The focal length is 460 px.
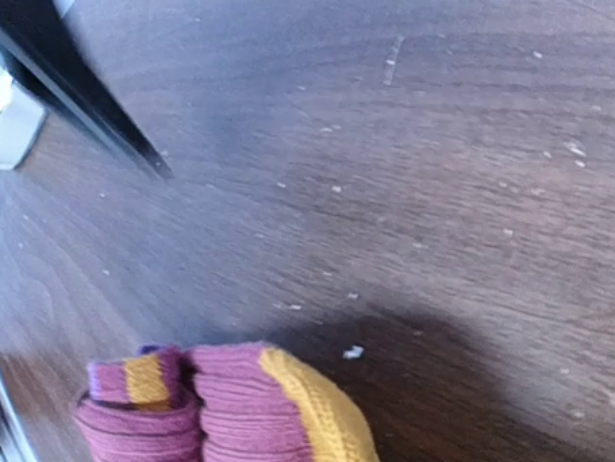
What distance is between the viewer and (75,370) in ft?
0.687

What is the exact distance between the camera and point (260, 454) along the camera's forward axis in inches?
4.17

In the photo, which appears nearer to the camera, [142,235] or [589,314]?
[589,314]

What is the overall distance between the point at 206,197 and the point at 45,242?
175mm

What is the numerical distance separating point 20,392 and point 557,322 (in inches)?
12.35

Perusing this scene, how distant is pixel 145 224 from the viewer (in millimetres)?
196

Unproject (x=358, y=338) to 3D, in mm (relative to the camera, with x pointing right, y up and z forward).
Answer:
(13, -28, 117)

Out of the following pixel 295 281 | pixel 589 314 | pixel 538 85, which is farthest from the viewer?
pixel 295 281

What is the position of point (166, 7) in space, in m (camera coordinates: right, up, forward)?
(-0.090, 0.140, 0.257)

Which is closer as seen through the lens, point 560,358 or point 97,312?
point 560,358

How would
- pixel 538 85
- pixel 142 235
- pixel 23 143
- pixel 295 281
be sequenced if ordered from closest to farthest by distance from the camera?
pixel 538 85 → pixel 295 281 → pixel 142 235 → pixel 23 143

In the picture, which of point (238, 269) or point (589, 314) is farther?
point (238, 269)

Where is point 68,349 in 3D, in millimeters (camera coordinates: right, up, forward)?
(-129, -62, 219)

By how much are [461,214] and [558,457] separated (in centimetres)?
6.2

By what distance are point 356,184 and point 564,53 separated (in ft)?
0.227

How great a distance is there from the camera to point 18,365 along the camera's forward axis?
0.268 metres

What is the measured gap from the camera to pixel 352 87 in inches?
5.58

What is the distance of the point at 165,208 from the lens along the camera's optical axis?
0.615 ft

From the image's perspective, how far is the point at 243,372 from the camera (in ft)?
0.368

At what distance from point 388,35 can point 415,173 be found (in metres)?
0.052

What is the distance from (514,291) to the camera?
0.312ft

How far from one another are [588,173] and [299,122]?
9.4cm

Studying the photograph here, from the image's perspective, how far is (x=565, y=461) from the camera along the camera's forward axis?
0.253ft
